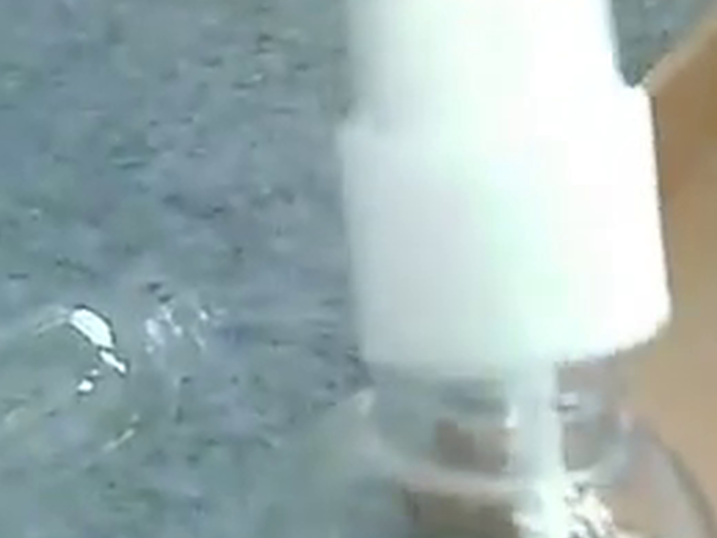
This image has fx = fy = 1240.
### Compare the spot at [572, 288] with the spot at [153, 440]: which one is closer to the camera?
The spot at [572, 288].

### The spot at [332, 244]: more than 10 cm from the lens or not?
Yes.

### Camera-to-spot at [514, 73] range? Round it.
9 cm.

